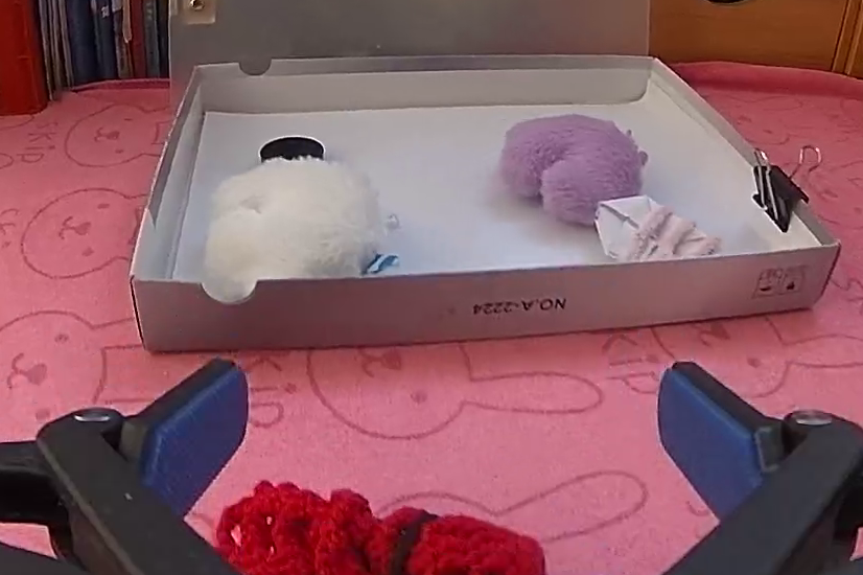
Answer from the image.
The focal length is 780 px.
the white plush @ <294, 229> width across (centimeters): 7.1
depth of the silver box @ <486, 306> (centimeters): 29.5
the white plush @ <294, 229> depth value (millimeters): 296
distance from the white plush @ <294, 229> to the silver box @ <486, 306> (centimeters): 7.9
